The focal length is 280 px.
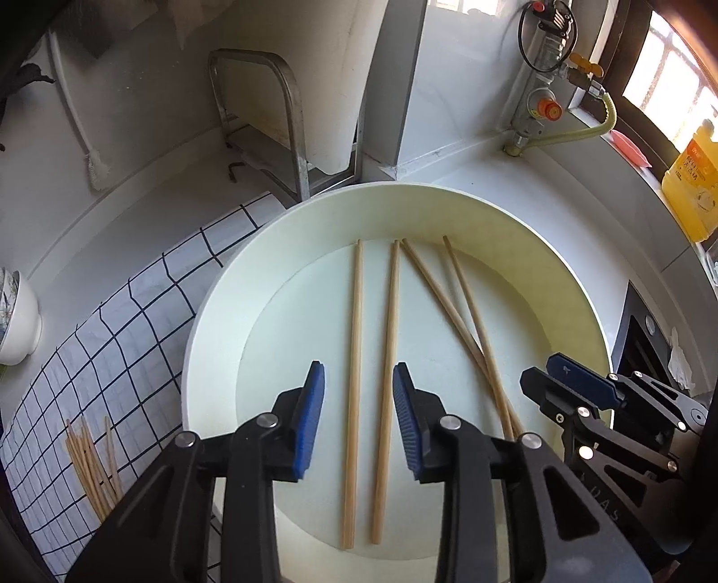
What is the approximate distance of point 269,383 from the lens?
6.95 inches

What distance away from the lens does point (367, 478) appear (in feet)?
0.498

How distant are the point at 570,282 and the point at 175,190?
1.515 feet

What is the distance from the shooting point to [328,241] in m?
0.214

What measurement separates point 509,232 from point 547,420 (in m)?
0.162

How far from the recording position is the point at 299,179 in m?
0.235

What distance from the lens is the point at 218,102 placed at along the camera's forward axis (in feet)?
0.872

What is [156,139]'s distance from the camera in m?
0.251

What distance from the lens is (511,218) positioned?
0.623ft

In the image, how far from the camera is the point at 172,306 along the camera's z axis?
0.216m

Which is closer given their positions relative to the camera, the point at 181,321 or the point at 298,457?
the point at 298,457

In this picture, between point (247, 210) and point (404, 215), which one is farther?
point (247, 210)

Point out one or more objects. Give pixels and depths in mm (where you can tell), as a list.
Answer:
- stacked white bowl (18,323)
- black hob (646,345)
- metal rack (260,112): 218 mm
- round cream basin (216,314): 147 mm
- checked cloth (135,323): 202 mm

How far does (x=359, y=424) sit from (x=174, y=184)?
0.382m

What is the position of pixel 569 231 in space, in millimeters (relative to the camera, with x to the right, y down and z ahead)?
(316, -105, 313)

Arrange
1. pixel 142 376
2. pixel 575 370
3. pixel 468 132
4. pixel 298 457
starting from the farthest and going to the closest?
1. pixel 468 132
2. pixel 142 376
3. pixel 575 370
4. pixel 298 457

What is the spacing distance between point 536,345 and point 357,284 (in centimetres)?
16.6

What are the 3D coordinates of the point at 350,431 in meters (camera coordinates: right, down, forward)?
(-0.005, 0.084, 0.163)
